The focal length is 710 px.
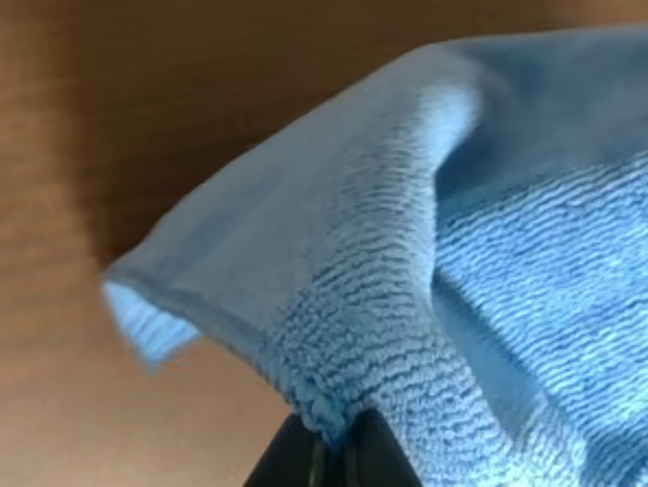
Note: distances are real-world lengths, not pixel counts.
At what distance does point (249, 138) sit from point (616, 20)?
0.801 feet

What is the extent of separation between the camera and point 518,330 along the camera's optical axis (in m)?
0.161

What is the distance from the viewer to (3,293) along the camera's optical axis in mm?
283

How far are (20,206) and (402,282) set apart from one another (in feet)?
0.733

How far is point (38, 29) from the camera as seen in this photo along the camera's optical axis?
0.932 feet

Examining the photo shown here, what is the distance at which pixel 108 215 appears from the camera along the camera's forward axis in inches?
11.75

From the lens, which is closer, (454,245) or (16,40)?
(454,245)

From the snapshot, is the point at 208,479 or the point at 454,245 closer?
the point at 454,245

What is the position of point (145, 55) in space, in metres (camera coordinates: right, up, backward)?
(-0.077, 0.081, -0.302)

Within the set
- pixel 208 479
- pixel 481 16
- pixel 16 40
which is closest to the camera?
pixel 16 40

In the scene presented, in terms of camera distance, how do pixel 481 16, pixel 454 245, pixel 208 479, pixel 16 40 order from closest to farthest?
1. pixel 454 245
2. pixel 16 40
3. pixel 208 479
4. pixel 481 16

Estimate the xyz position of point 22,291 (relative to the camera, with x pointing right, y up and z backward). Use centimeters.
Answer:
(-12.1, -1.9, -28.6)

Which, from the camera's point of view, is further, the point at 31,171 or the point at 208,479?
the point at 208,479

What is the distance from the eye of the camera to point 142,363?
0.307 m

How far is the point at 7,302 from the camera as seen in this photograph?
11.19 inches

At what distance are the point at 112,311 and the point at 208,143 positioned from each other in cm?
8.3

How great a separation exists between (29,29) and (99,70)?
31mm

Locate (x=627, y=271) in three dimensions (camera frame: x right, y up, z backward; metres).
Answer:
(0.068, -0.006, -0.159)

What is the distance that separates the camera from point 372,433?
8.5 centimetres

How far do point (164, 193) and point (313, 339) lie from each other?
221 millimetres

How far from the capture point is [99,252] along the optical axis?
29.8 centimetres

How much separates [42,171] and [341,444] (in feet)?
0.775

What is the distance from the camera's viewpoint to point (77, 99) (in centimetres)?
29.1
